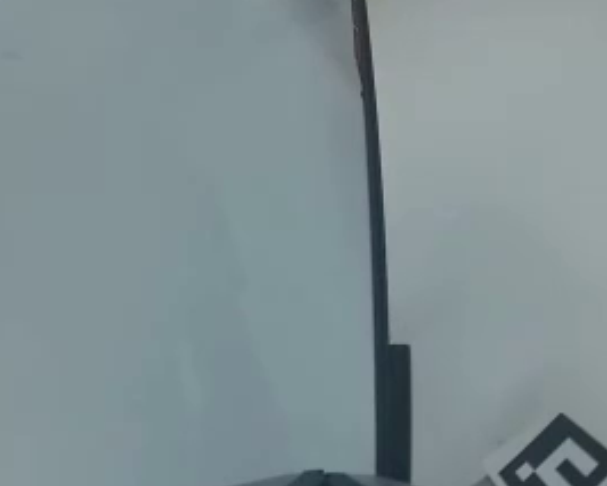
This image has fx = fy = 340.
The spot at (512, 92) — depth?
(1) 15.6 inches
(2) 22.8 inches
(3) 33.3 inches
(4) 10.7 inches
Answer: 3
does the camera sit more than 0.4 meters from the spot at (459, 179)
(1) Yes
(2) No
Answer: 1
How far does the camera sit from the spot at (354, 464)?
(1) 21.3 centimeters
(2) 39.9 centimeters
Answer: 1
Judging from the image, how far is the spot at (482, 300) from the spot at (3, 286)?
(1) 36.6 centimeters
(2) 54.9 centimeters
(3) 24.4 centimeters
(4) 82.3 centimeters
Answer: 4
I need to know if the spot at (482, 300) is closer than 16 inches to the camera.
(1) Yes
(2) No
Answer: 2
